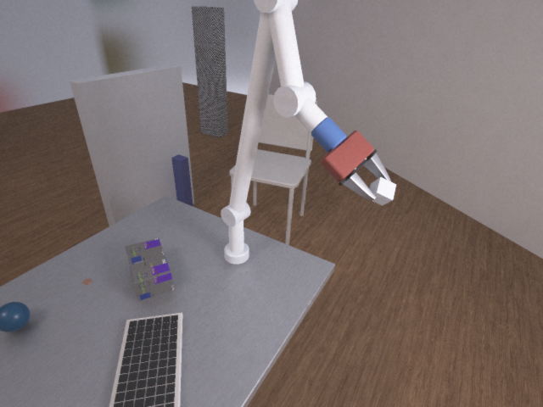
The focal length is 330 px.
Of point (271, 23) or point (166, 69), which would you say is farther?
point (166, 69)

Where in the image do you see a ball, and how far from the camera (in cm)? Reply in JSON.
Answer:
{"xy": [13, 316], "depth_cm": 73.2}

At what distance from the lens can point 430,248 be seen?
2.179 meters

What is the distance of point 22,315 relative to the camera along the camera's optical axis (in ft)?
2.444

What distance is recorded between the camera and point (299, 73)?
0.609 m

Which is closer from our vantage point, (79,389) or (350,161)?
(350,161)

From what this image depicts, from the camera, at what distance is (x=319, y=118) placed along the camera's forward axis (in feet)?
1.995

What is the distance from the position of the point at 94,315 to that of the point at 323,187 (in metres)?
2.252

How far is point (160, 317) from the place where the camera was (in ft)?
2.589

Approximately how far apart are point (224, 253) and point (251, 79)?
52.5 centimetres

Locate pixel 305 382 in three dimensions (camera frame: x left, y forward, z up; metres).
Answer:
(-0.145, 1.373, -0.756)

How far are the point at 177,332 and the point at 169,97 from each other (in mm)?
1618

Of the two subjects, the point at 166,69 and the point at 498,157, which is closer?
the point at 166,69

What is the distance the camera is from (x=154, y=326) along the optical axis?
768 millimetres

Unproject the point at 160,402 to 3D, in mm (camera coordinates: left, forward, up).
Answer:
(212, 624, -381)

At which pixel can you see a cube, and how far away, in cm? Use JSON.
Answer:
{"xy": [383, 191], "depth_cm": 60.0}

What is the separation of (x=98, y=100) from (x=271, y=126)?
102.5cm

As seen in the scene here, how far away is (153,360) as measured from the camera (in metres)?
0.698

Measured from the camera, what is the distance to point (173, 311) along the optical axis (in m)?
0.826

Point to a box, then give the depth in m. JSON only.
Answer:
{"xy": [149, 269], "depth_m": 0.859}
